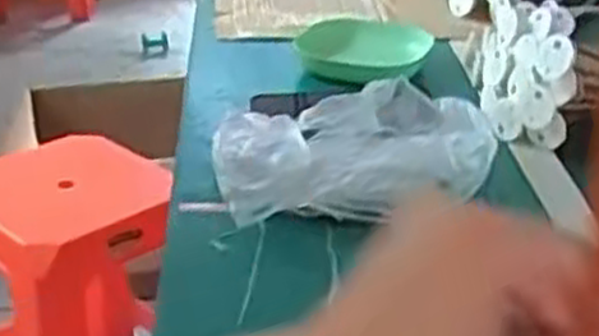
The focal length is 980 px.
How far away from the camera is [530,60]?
94.6cm

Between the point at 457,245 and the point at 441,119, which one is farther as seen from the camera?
the point at 441,119

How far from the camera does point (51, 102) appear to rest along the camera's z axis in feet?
7.764

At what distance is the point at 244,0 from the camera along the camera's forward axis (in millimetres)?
1355

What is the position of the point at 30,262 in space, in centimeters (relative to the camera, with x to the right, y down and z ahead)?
(-37.4, 13.2, 138.6)

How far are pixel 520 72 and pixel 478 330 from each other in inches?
25.64

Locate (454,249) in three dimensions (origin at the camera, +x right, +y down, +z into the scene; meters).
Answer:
(0.051, 0.027, 0.320)

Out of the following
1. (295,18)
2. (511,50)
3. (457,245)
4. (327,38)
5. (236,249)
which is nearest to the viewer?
(457,245)

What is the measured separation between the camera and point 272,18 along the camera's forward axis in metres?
1.301

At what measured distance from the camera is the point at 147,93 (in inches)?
92.48

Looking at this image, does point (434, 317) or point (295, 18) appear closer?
point (434, 317)

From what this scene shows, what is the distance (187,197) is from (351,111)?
0.500 ft

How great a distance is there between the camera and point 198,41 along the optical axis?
1.252m

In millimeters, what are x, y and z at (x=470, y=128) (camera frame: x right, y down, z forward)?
(150, -35, 854)

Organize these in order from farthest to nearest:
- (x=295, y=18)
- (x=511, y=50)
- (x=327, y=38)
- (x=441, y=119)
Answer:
(x=295, y=18) > (x=327, y=38) > (x=511, y=50) > (x=441, y=119)

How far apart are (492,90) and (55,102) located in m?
1.584

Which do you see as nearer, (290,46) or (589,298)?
(589,298)

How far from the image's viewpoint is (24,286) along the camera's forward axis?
4.782 ft

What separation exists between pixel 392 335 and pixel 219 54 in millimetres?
918

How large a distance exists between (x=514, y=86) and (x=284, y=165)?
304 millimetres

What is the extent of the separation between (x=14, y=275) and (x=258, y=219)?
78.2 centimetres

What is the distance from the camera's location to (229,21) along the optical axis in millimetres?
1300

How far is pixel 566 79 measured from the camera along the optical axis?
0.900m
